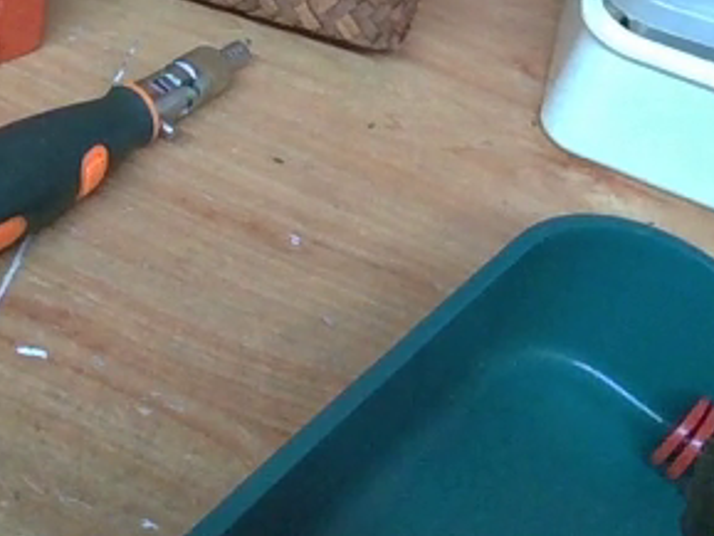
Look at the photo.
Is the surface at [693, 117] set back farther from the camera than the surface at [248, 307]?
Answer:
Yes
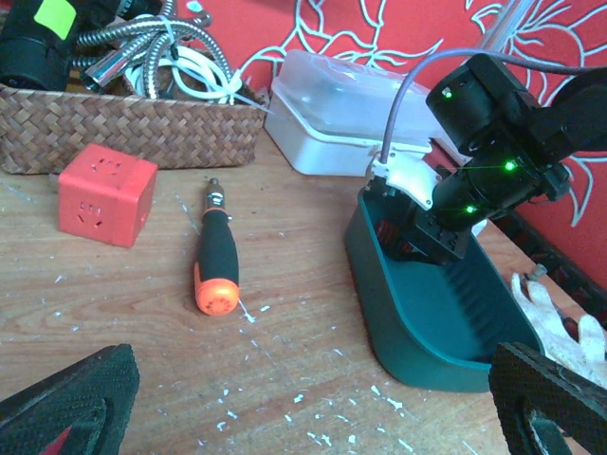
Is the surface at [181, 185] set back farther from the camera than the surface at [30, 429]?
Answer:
Yes
